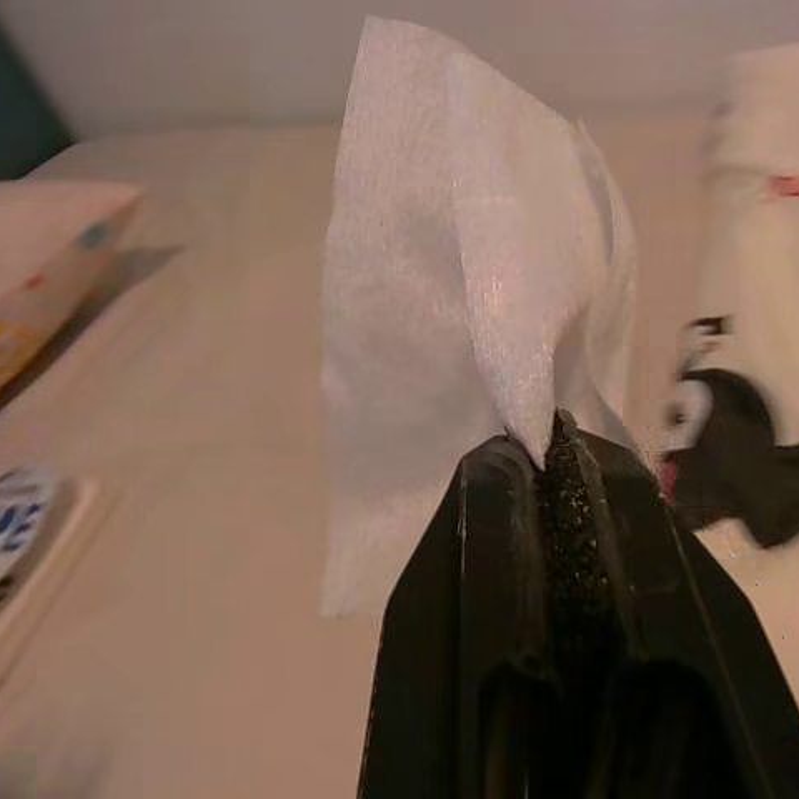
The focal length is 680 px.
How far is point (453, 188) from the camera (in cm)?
10.6
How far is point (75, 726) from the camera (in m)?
0.42
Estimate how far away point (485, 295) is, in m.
0.10
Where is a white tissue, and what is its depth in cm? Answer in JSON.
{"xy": [483, 253], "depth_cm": 10.0}
